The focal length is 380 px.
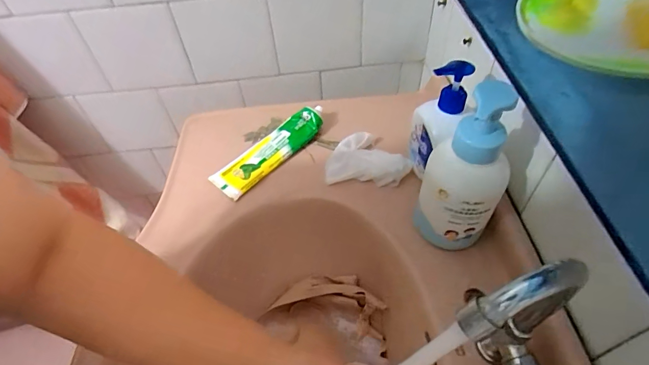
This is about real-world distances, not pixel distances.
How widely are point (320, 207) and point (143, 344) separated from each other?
0.262m

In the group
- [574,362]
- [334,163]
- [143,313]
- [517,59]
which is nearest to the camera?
[517,59]

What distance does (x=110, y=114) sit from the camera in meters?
0.716

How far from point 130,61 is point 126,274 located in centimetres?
46.9

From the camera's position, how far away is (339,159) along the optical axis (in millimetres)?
528

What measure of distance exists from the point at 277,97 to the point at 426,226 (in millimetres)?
400

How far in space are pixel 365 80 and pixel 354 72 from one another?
0.091 feet

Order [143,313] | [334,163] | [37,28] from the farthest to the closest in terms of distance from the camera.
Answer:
[37,28] → [334,163] → [143,313]

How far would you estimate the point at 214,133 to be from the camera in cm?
59.3

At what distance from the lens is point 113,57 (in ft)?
2.072

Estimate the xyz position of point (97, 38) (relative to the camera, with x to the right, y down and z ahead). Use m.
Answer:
(-0.360, -0.228, 0.603)

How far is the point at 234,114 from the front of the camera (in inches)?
24.17

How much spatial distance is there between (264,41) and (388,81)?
24.2 centimetres

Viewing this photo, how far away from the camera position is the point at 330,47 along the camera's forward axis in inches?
27.13

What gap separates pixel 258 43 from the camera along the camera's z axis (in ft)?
2.175

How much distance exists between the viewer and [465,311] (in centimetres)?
22.5

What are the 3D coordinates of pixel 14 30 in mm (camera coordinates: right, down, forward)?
(-469, -231, 577)

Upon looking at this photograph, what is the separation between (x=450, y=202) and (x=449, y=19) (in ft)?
1.123

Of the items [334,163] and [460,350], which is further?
[334,163]

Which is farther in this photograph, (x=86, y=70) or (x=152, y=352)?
(x=86, y=70)

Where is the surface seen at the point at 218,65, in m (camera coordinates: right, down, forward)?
(-0.200, -0.220, 0.716)

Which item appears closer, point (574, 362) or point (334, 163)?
point (574, 362)

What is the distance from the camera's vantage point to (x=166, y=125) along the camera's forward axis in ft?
2.471
